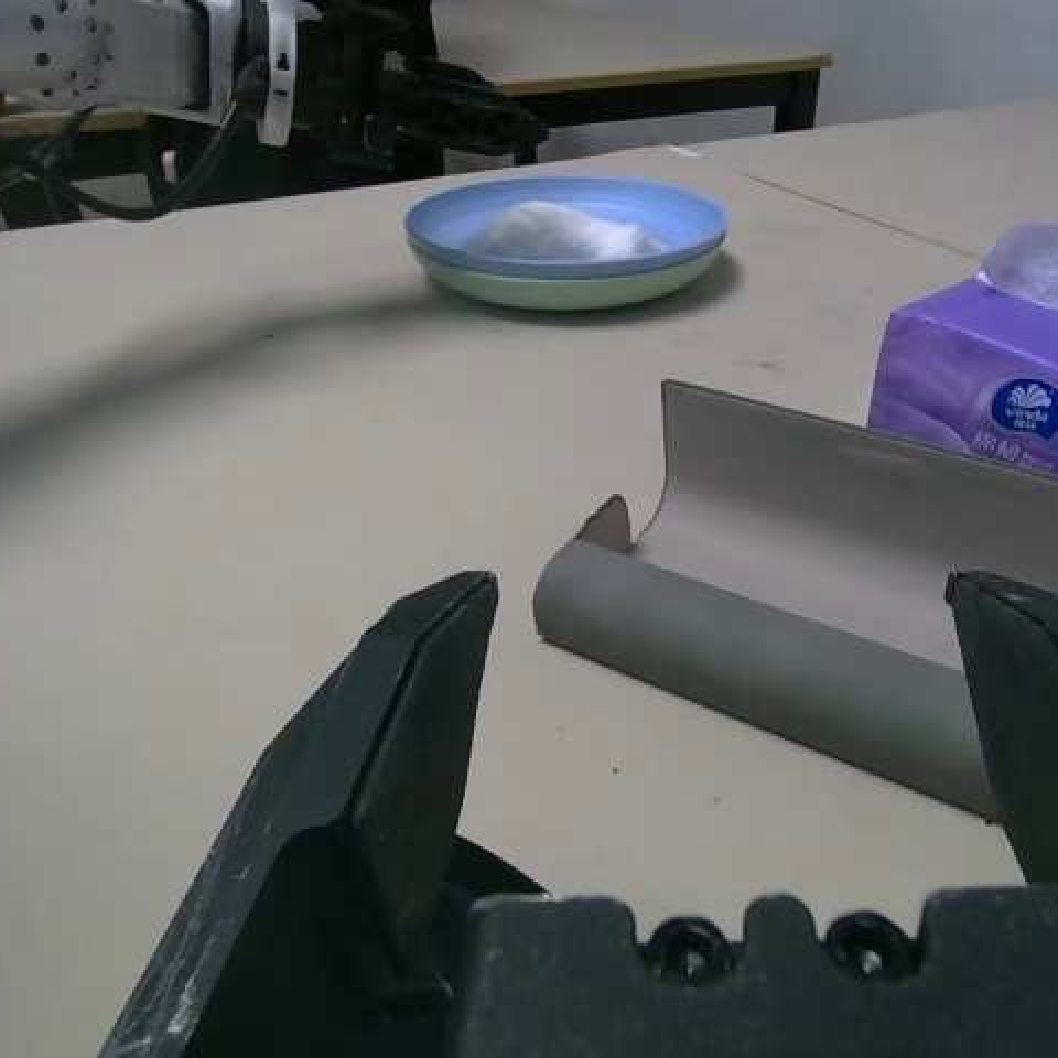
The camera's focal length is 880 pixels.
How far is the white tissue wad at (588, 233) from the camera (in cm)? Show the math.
Physical size: about 11.1 cm
Endpoints: (485, 227), (654, 238)
Size in the image = sqrt((654 - 485)^2 + (238 - 227)^2) = 169 px
Distance = focal length * physical size / size in the image = 880 * 11.1 / 169 = 57.8 cm
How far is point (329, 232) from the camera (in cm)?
59.3
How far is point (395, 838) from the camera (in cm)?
8.6
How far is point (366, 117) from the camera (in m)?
0.39
